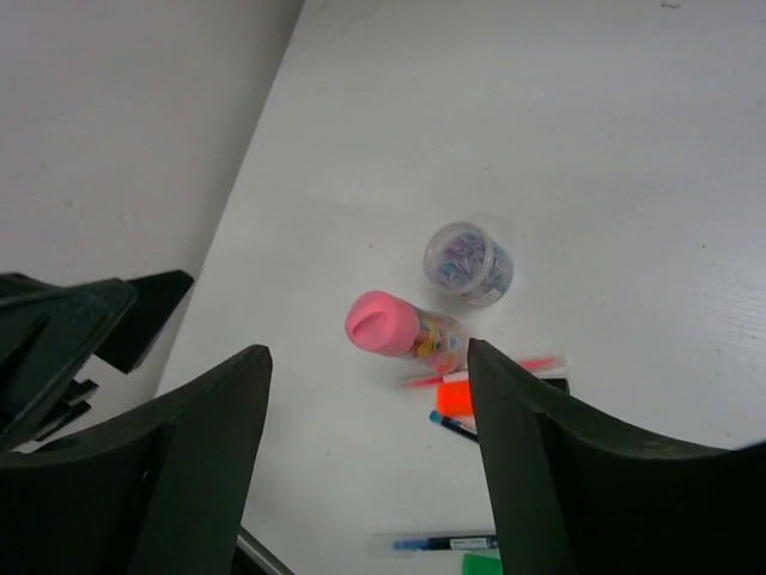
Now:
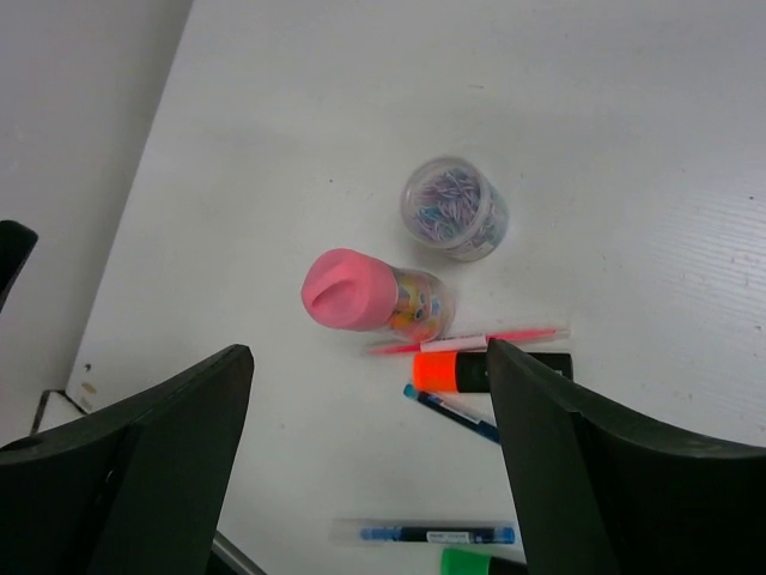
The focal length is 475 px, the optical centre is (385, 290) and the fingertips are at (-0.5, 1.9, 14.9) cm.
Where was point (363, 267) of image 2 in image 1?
[392, 304]
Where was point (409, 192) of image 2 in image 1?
[431, 250]
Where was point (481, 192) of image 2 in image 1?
[486, 249]
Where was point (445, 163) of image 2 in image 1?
[458, 227]
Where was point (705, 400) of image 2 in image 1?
[679, 413]
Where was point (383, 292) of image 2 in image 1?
[407, 324]
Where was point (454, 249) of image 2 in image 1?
[467, 295]
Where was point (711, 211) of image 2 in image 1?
[673, 258]
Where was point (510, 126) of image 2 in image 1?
[512, 197]
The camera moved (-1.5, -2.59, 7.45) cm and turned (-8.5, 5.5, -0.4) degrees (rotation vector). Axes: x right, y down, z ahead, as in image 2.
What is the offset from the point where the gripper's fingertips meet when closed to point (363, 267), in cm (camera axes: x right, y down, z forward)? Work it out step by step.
In image 1: (392, 304)
Lens distortion: small
Without the rotation = (392, 304) rotated by (8.5, -5.5, 0.4) degrees = (346, 233)
Parallax in y = 233 − 267 = -34 px
Pixels from centre = 233 − 290 = -57 px
Depth = (focal length × move down − pixels from centre × move ahead) ÷ parallax = (475 × (-2.59) − (-57) × 7.45) ÷ (-34) = (-1230.25 − (-424.65)) ÷ (-34) = -805.6 ÷ (-34) = 23.7 cm
Right of the camera = (x − centre x) × depth ÷ focal length = (363 − 385) × 23.7 ÷ 475 = -1.1 cm
Down from the camera = (y − centre y) × depth ÷ focal length = (267 − 290) × 23.7 ÷ 475 = -1.1 cm
Offset = (right, down, depth) − fingertips = (-1.1, -1.1, 23.7) − (-0.5, 1.9, 14.9) = (-0.6, -3.0, 8.8) cm
Would the fingertips close on that exact spot? no
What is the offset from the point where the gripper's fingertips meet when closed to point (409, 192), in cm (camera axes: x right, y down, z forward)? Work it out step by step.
In image 1: (431, 250)
Lens distortion: small
Without the rotation = (431, 250) rotated by (8.5, -5.5, 0.4) degrees = (386, 178)
Parallax in x = 386 − 409 = -23 px
Pixels from centre = 386 − 385 = 1 px
Depth = (focal length × move right − pixels from centre × move ahead) ÷ parallax = (475 × (-1.5) − 1 × 7.45) ÷ (-23) = (-712.5 − 7.45) ÷ (-23) = -719.95 ÷ (-23) = 31.3 cm
Right of the camera = (x − centre x) × depth ÷ focal length = (409 − 385) × 31.3 ÷ 475 = 1.6 cm
Down from the camera = (y − centre y) × depth ÷ focal length = (192 − 290) × 31.3 ÷ 475 = -6.5 cm
Offset = (right, down, depth) − fingertips = (1.6, -6.5, 31.3) − (-0.5, 1.9, 14.9) = (2.1, -8.4, 16.4) cm
Would the fingertips close on that exact spot? no
